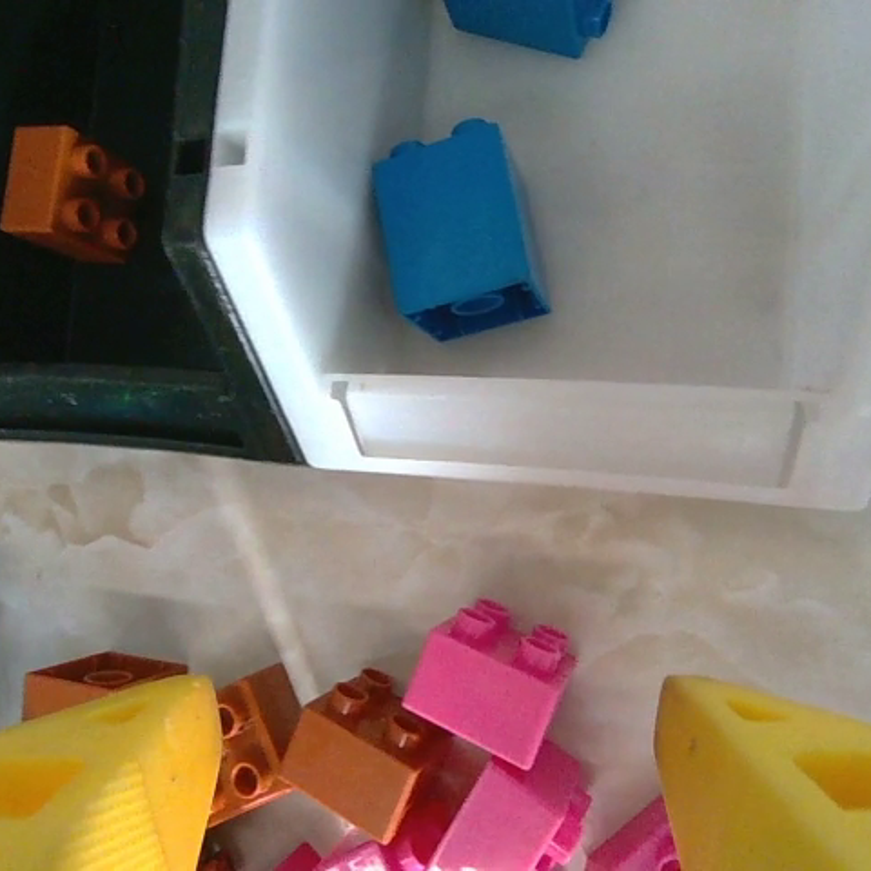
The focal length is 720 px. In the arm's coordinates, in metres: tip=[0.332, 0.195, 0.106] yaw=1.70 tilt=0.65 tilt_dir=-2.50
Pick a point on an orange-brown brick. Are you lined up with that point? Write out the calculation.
Orange-brown brick: pixel (363, 753)
Spot straight below the gripper: (556, 624)
Gap right in the picture ≈ -0.041 m
Gap up in the picture ≈ -0.028 m
Picture right, in the arm's axes = (cos(yaw), sin(yaw)) = (cos(1.70), sin(1.70)) = (-0.129, 0.992)
Picture up, in the arm's axes = (-sin(yaw), cos(yaw)) = (-0.992, -0.129)
Move = gap right * picture right + gap up * picture up = -0.041 * (-0.129, 0.992) + (-0.028) * (-0.992, -0.129) = (0.033, -0.037) m
New position = tip + move = (0.332, 0.195) + (0.033, -0.037) = (0.365, 0.158) m
Distance to move = sqrt(0.033^2 + (-0.037)^2) = 0.050 m
Lined up (within 0.02 m)? 0.050 >= 0.02, so no
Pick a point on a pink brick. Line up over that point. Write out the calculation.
Pink brick: pixel (489, 681)
Spot straight below the gripper: (556, 624)
Gap right in the picture ≈ -0.011 m
Gap up in the picture ≈ -0.010 m
Picture right, in the arm's axes = (cos(yaw), sin(yaw)) = (cos(1.70), sin(1.70)) = (-0.129, 0.992)
Picture up, in the arm's axes = (-sin(yaw), cos(yaw)) = (-0.992, -0.129)
Move = gap right * picture right + gap up * picture up = -0.011 * (-0.129, 0.992) + (-0.010) * (-0.992, -0.129) = (0.011, -0.010) m
New position = tip + move = (0.332, 0.195) + (0.011, -0.010) = (0.343, 0.185) m
Distance to move = sqrt(0.011^2 + (-0.010)^2) = 0.015 m
Lined up already (within 0.02 m)? 0.015 < 0.02, so yes
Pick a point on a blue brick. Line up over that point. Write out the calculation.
Blue brick: pixel (459, 249)
Spot straight below the gripper: (556, 624)
Gap right in the picture ≈ -0.015 m
Gap up in the picture ≈ 0.086 m
Picture right, in the arm's axes = (cos(yaw), sin(yaw)) = (cos(1.70), sin(1.70)) = (-0.129, 0.992)
Picture up, in the arm's axes = (-sin(yaw), cos(yaw)) = (-0.992, -0.129)
Move = gap right * picture right + gap up * picture up = -0.015 * (-0.129, 0.992) + 0.086 * (-0.992, -0.129) = (-0.083, -0.026) m
New position = tip + move = (0.332, 0.195) + (-0.083, -0.026) = (0.249, 0.169) m
Distance to move = sqrt((-0.083)^2 + (-0.026)^2) = 0.087 m
Lined up already (within 0.02 m)? 0.087 >= 0.02, so no
